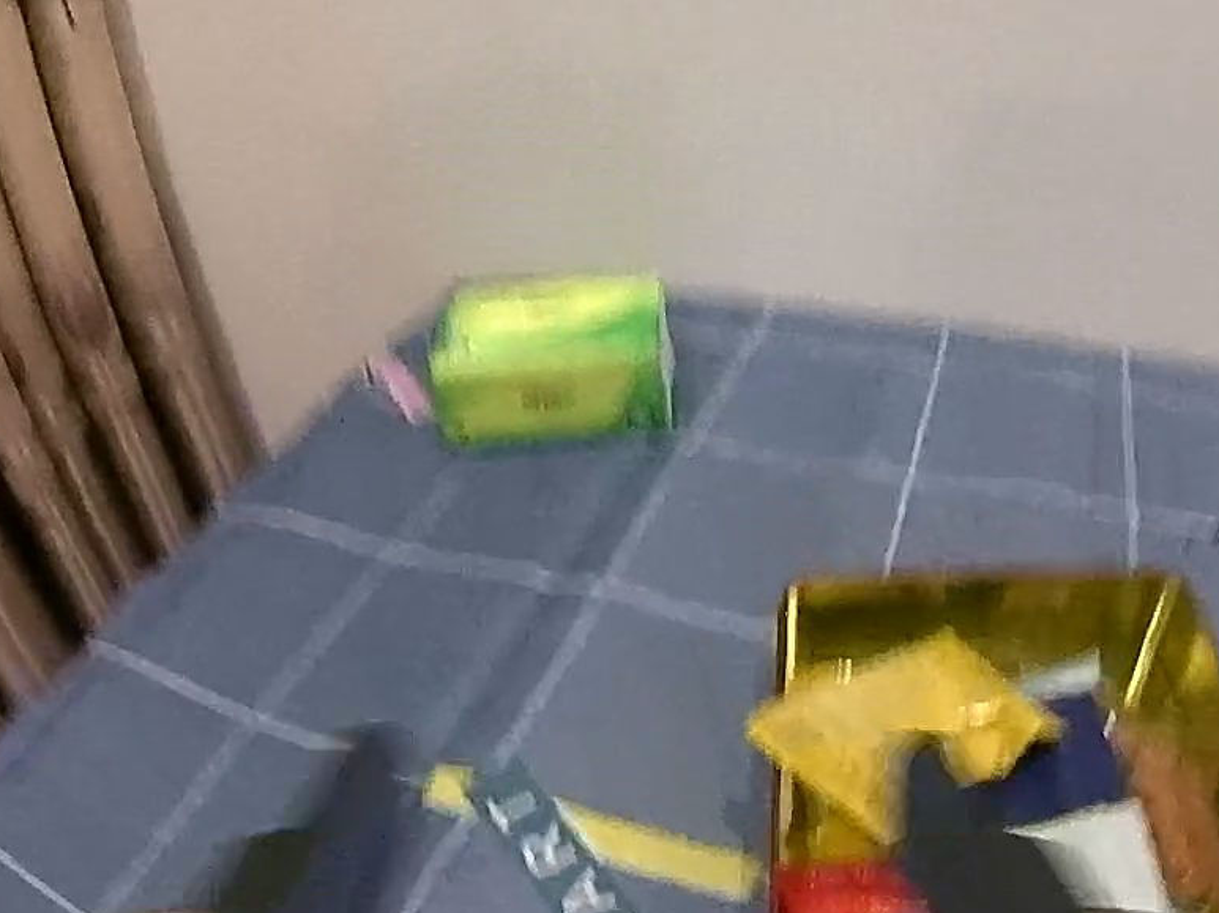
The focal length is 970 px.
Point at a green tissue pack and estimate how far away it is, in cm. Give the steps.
Pixel: (544, 358)
Endpoints: (431, 368), (671, 350)
Span in pixels = sqrt((671 - 431)^2 + (368 - 350)^2) = 241 px
Actual span ≈ 13.6 cm
Depth = focal length * actual span / span in pixels = 970 * 13.6 / 241 = 54.7 cm
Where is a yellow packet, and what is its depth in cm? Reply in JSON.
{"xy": [833, 729], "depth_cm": 31.1}
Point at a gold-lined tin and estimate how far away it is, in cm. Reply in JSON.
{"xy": [1166, 678], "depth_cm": 36.9}
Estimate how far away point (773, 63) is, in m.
0.58
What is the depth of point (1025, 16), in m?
0.50
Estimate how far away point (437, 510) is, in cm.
52.2
